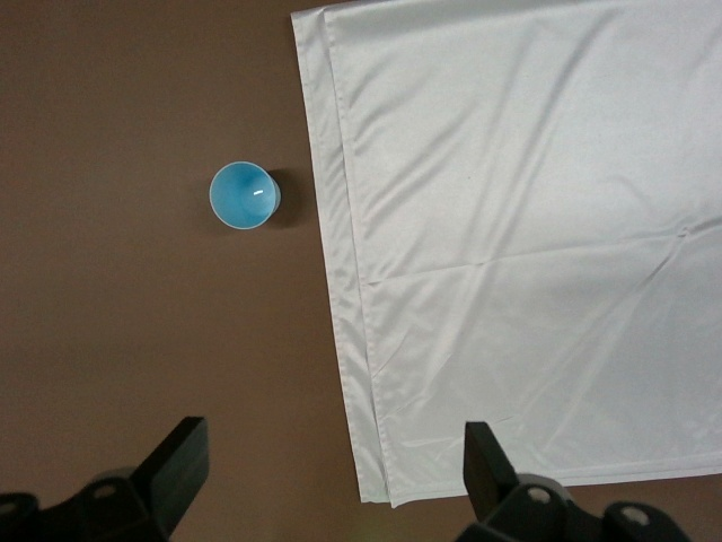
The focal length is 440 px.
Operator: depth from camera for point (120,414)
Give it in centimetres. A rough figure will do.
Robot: about 63 cm
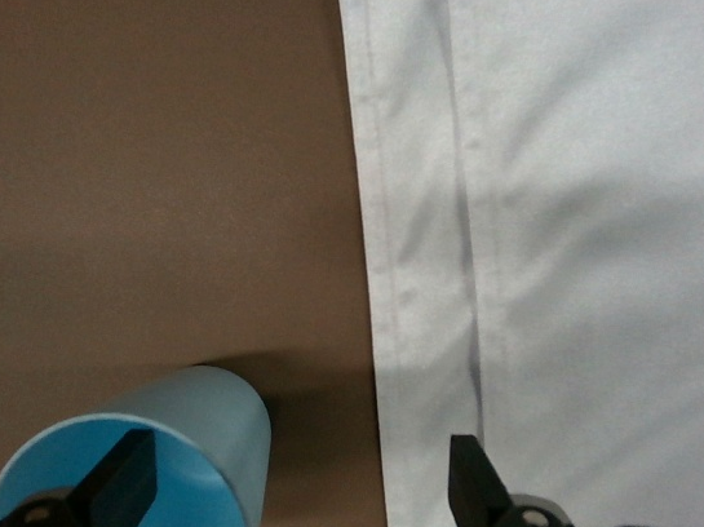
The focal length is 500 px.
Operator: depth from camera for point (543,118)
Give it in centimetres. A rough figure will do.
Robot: about 20 cm
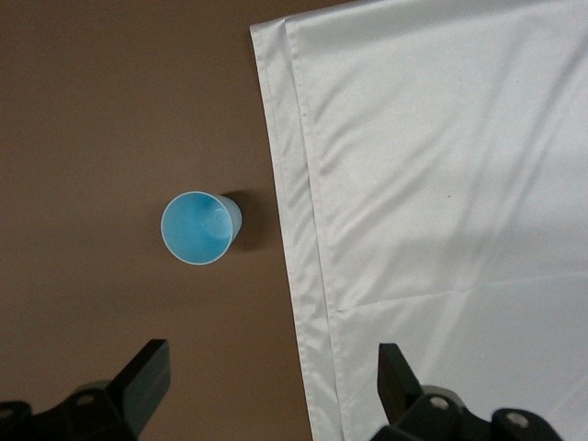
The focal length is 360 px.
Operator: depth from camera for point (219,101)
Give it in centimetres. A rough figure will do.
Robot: about 43 cm
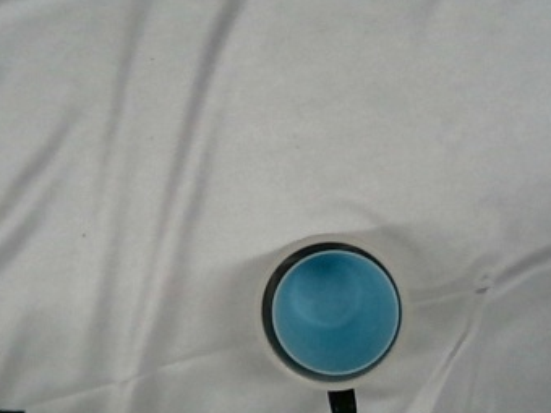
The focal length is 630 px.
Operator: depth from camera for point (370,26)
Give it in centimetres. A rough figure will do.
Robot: about 47 cm
